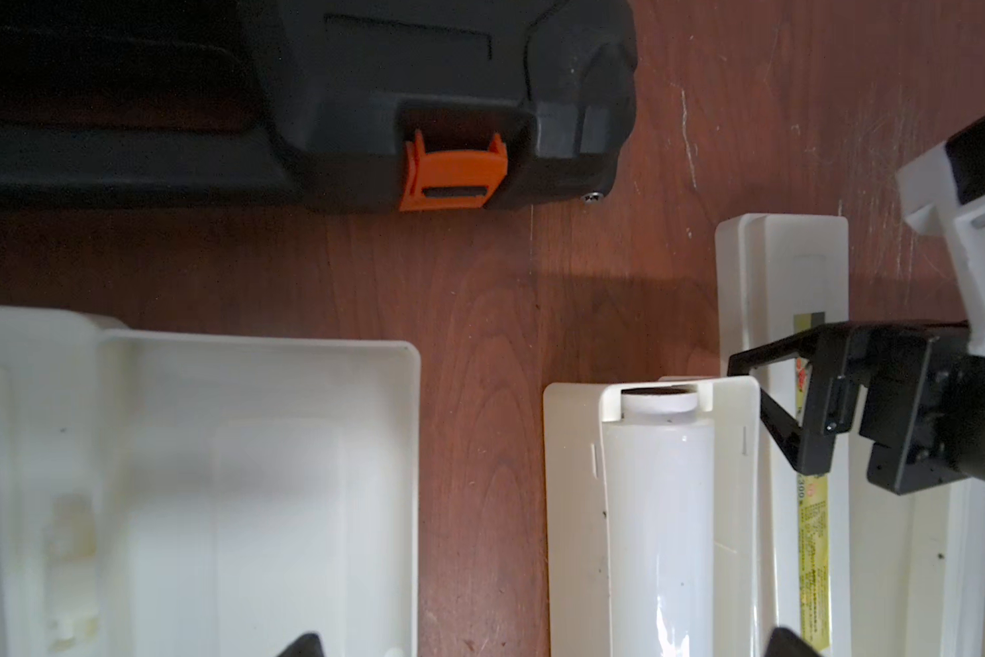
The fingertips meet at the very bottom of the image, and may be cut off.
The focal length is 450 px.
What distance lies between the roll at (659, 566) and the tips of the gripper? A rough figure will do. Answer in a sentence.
Measured at the fingertips, my distance to the roll at (659, 566) is 11 cm.

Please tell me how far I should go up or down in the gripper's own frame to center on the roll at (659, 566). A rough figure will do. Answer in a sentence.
The up/down move of the end effector in its own frame that lines it up with the roll at (659, 566) is 6 cm down.

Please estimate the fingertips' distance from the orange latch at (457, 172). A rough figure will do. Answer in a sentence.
The orange latch at (457, 172) lies roughly 14 cm from the fingertips.

